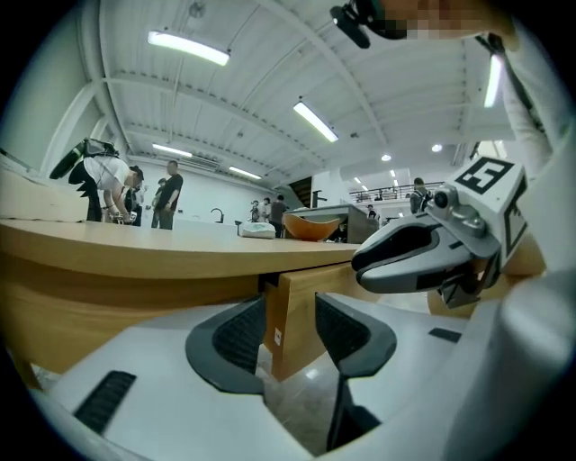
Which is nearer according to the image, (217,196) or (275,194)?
(217,196)

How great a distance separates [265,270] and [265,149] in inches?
164.41

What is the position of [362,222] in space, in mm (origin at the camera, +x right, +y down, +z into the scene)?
(685, -57, 1219)

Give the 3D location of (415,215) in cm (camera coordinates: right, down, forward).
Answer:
(15.1, -1.6, 13.1)

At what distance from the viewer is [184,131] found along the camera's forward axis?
8.250ft

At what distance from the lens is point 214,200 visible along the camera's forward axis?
4.466 m

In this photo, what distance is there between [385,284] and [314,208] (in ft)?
4.011

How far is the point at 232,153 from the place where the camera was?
3693mm

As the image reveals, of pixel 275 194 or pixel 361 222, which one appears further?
pixel 275 194

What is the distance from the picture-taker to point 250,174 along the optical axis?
4.450 m

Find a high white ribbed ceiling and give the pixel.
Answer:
(270, 81)

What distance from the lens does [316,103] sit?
1.922 metres

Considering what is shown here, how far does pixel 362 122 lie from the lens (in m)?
2.188

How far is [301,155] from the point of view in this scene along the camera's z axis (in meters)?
3.461

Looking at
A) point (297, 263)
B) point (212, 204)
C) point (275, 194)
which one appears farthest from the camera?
point (275, 194)

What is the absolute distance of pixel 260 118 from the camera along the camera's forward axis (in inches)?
94.58

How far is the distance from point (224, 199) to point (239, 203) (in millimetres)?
610

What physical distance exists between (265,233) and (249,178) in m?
5.272
